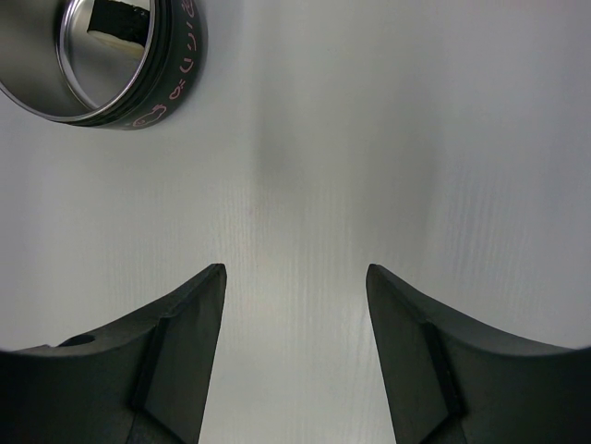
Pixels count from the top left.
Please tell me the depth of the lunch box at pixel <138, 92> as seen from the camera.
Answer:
20.7 centimeters
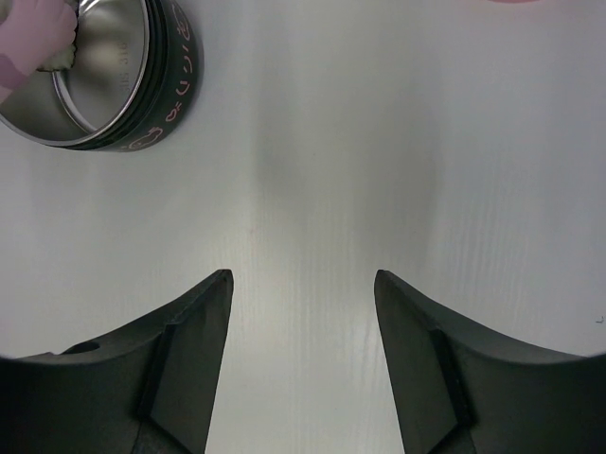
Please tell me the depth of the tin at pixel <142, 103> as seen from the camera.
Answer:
20.9 centimeters
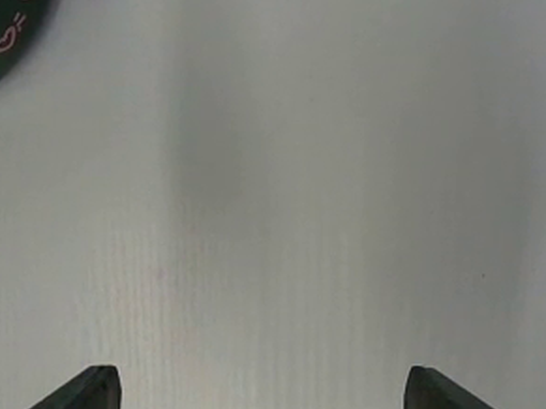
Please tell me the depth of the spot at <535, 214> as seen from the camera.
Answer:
23.8 centimeters
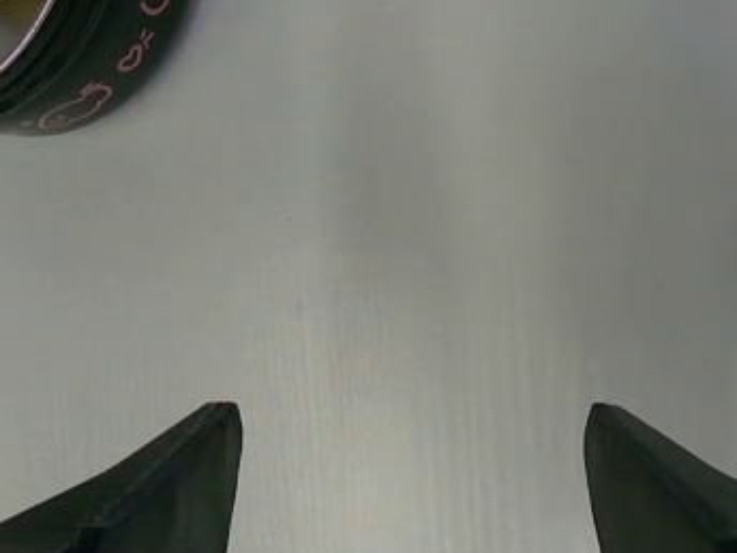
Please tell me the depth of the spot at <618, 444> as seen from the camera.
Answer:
12.3 centimeters
